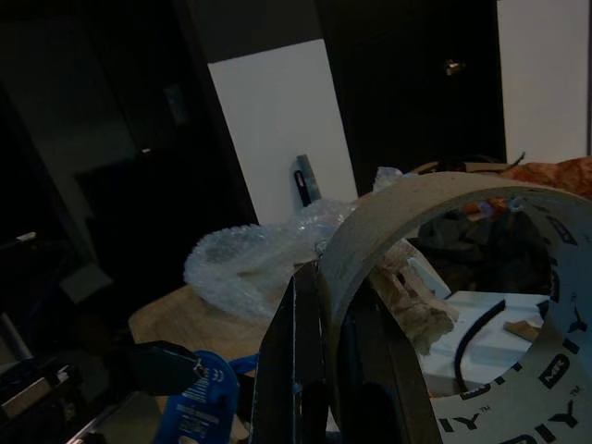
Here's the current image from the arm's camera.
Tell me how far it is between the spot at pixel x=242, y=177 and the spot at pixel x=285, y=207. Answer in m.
0.147
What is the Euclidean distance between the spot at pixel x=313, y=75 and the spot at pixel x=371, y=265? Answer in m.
0.999
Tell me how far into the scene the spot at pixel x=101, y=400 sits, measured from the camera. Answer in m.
0.194
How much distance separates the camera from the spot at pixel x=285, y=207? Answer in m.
1.006
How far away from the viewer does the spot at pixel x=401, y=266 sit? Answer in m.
0.122
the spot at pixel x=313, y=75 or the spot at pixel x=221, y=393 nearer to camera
spot at pixel x=221, y=393
